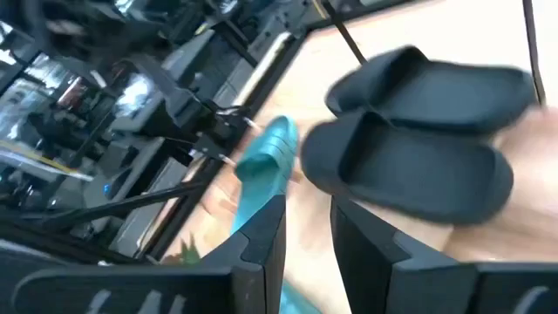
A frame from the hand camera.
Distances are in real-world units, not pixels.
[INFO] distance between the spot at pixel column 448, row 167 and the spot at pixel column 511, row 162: 9.0 cm
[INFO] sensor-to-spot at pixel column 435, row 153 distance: 25.7 cm
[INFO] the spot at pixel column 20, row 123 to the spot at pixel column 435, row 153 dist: 353.0 cm
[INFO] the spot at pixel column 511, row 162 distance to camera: 27.6 cm
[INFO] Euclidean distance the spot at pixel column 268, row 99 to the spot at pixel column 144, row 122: 51.1 cm
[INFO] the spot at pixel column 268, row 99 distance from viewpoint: 71.6 cm
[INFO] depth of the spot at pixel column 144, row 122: 97.0 cm
